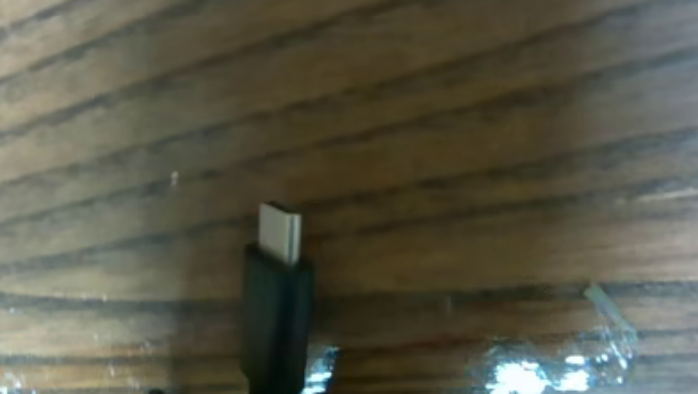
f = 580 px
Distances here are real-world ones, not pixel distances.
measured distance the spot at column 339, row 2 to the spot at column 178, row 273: 4.7 cm
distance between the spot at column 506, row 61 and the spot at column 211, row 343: 6.1 cm
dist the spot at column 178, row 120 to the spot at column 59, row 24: 2.2 cm
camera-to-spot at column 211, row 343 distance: 9.3 cm
